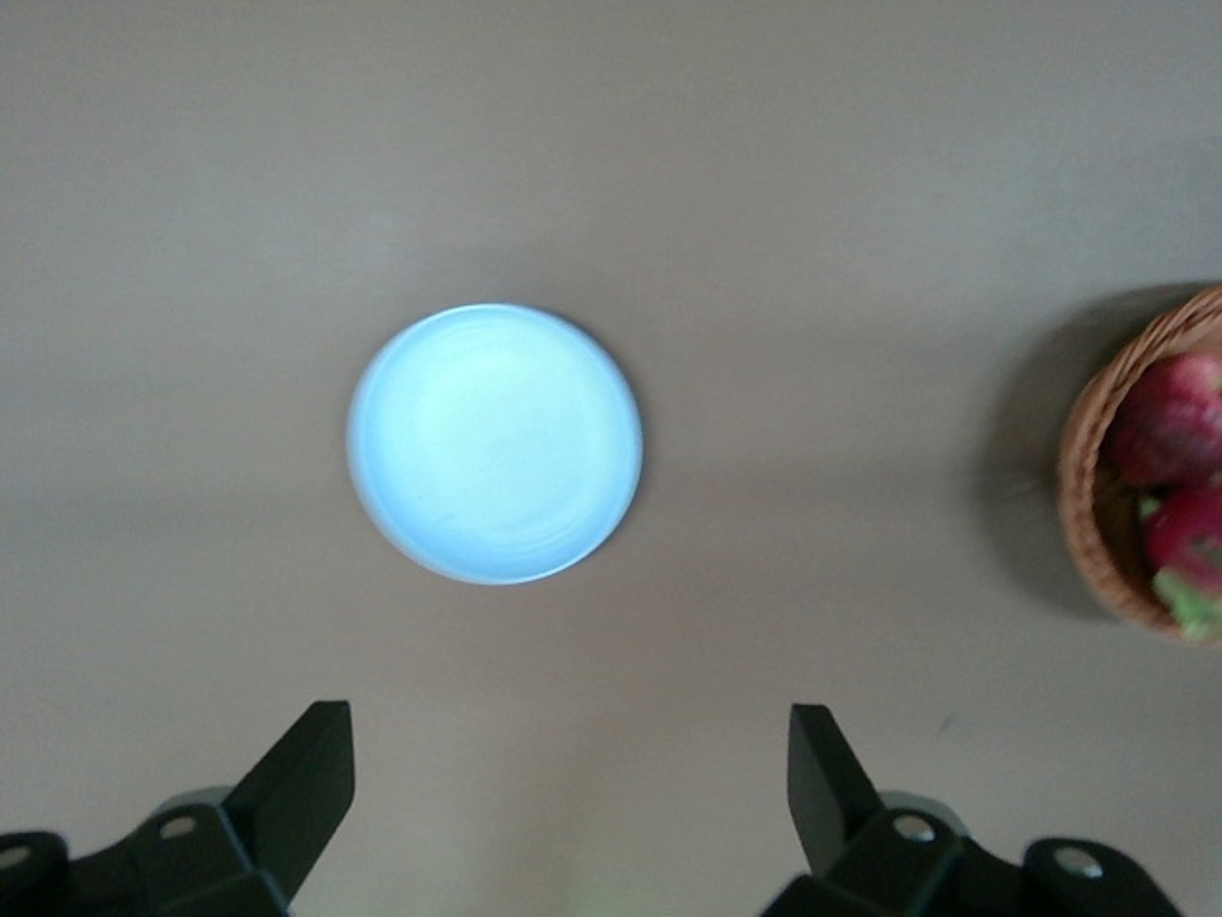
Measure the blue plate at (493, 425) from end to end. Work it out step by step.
Physical span ~ 20.3 cm
Endpoints: (348, 444), (640, 444)
Apparent span = 640 - 348 = 292 px
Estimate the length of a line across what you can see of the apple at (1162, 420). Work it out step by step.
Physical span ~ 7.6 cm
Endpoints: (1162, 360), (1162, 484)
Apparent span = 484 - 360 = 124 px
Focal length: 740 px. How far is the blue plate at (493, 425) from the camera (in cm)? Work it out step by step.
Distance from the camera = focal length * physical span / apparent span = 740 * 20.3 / 292 = 51.4 cm
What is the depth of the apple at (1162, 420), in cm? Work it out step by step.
Distance from the camera = focal length * physical span / apparent span = 740 * 7.6 / 124 = 45.4 cm
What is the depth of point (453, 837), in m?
0.615
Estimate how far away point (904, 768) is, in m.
0.591
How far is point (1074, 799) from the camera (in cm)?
59.5
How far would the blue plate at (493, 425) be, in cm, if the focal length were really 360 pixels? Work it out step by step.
Distance from the camera = focal length * physical span / apparent span = 360 * 20.3 / 292 = 25.0 cm
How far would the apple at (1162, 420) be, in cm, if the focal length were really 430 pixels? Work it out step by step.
Distance from the camera = focal length * physical span / apparent span = 430 * 7.6 / 124 = 26.4 cm
